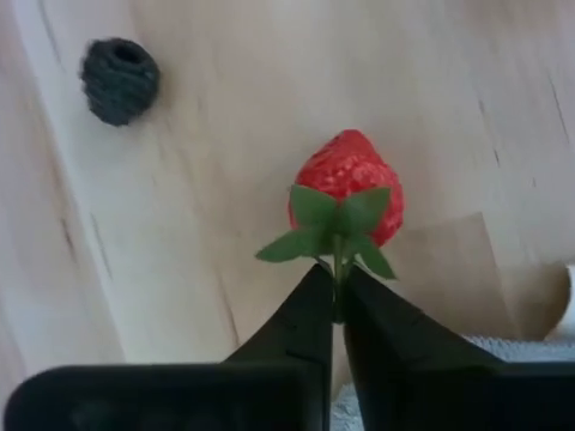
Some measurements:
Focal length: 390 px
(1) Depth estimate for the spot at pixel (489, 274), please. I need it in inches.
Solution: Somewhere near 4.7 in.
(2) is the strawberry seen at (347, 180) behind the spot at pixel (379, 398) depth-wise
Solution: yes
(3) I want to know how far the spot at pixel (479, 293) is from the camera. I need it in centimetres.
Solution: Around 12.0 cm.
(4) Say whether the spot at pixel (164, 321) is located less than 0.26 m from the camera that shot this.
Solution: yes
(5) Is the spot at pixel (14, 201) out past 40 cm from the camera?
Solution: no
